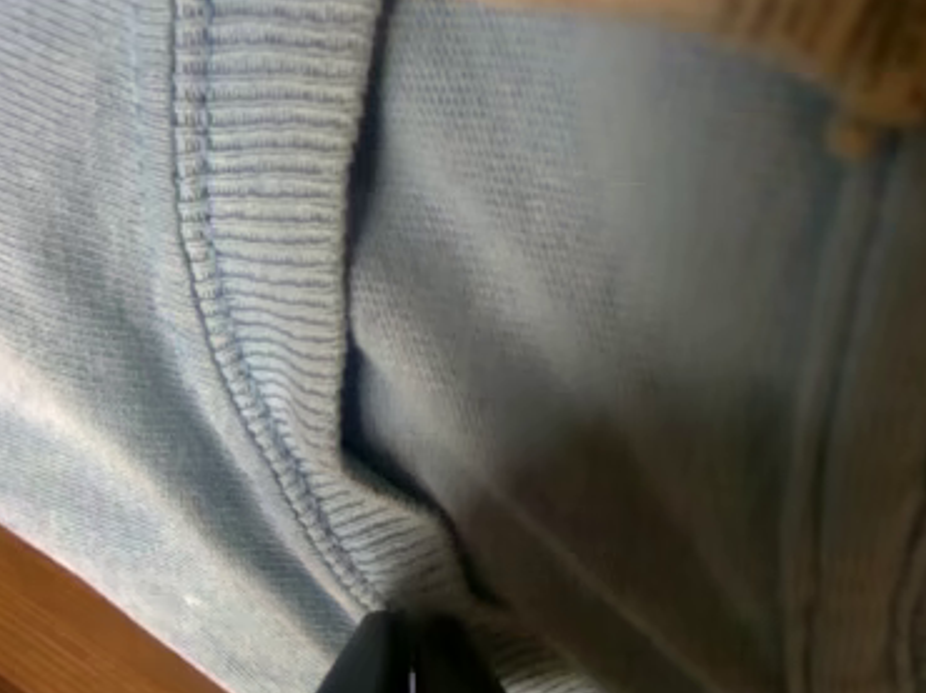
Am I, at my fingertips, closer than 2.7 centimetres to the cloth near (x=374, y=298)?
nope
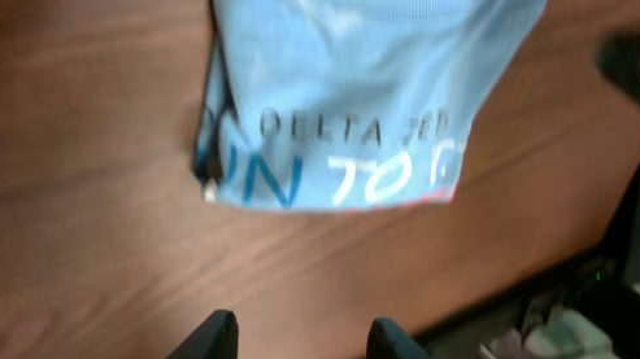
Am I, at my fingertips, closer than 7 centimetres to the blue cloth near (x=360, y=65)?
nope
